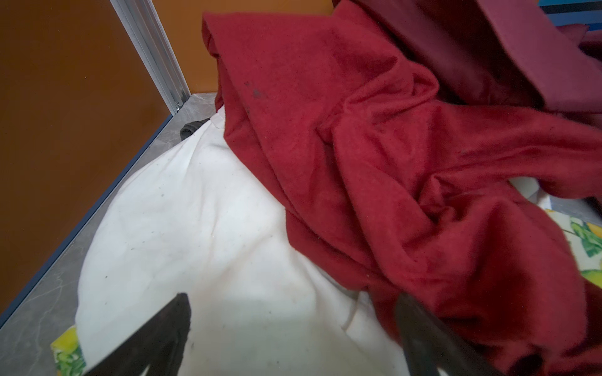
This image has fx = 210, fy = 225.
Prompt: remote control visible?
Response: no

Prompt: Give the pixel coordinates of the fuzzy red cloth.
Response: <391, 163>

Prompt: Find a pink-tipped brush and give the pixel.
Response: not in the image

